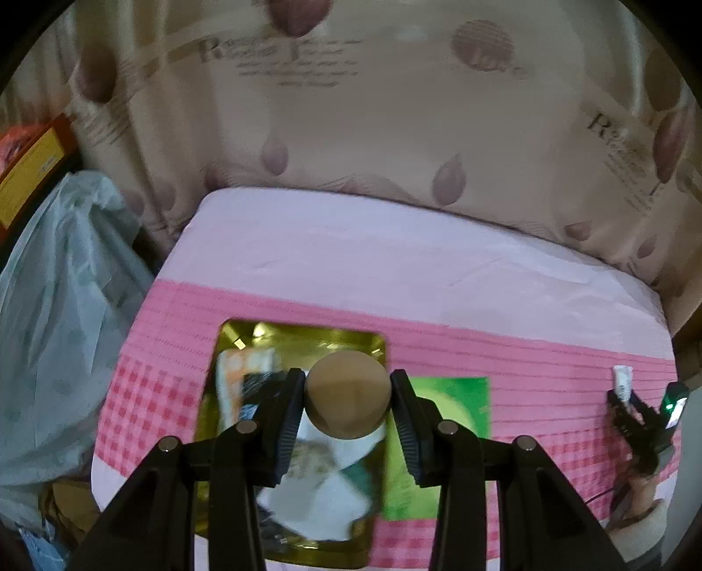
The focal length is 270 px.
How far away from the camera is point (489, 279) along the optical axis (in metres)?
0.360

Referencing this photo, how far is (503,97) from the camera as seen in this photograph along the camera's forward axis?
23.0cm

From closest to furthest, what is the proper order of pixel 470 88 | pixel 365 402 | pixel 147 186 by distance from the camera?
pixel 365 402
pixel 470 88
pixel 147 186

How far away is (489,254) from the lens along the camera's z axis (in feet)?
1.258

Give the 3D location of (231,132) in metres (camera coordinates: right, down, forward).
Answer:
(-0.196, -0.288, 0.362)

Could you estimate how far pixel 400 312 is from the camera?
0.331 meters

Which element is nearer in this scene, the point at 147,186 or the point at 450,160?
the point at 450,160

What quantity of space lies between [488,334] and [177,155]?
1.846ft

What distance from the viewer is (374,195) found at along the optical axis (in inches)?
16.81

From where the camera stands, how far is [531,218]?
37.5 cm

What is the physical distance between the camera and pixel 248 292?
1.121 ft

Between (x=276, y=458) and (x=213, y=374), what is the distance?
0.685ft

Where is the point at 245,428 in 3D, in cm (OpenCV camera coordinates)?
(-3.1, 3.9, 7.2)

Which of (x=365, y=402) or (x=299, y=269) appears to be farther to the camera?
(x=299, y=269)

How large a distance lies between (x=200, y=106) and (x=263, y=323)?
0.380 metres

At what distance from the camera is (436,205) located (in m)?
0.409

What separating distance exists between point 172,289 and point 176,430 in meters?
0.204
